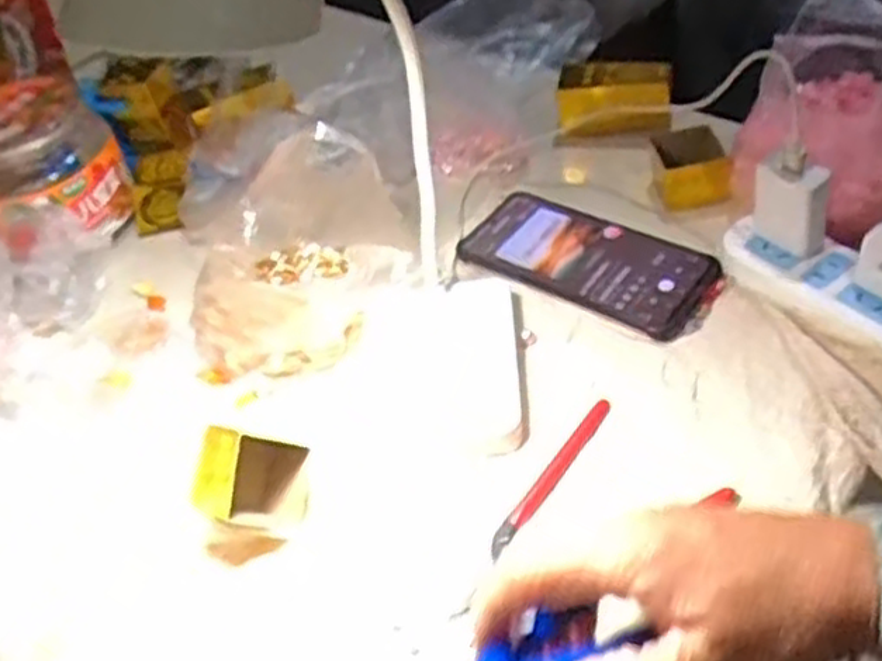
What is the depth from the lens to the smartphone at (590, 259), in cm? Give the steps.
Edge pixels: (488, 216), (706, 305)
True span across the view ~ 15.3 cm
Span in the image = sqrt((706 - 488)**2 + (305 - 216)**2) = 235 px
Focal length ~ 930 px
Distance from the camera = focal length * true span / span in the image = 930 * 15.3 / 235 = 60.5 cm
